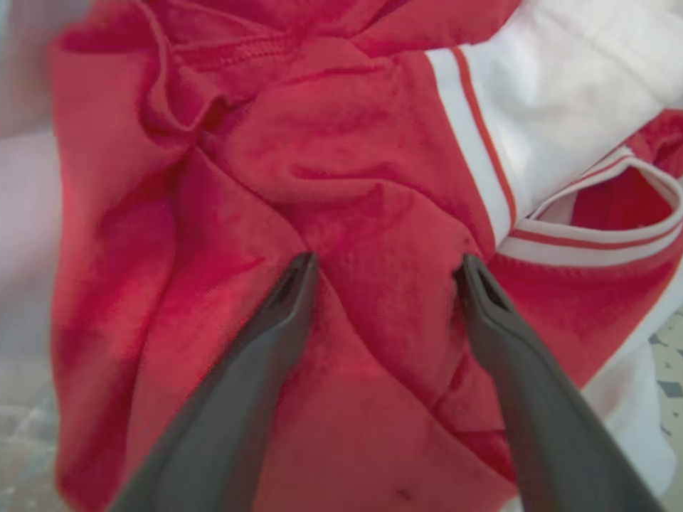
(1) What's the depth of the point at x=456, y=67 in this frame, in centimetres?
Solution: Roughly 12.2 centimetres.
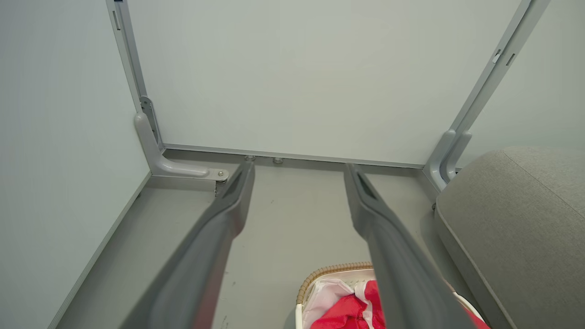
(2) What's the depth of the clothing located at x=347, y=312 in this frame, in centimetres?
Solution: Roughly 41.6 centimetres.
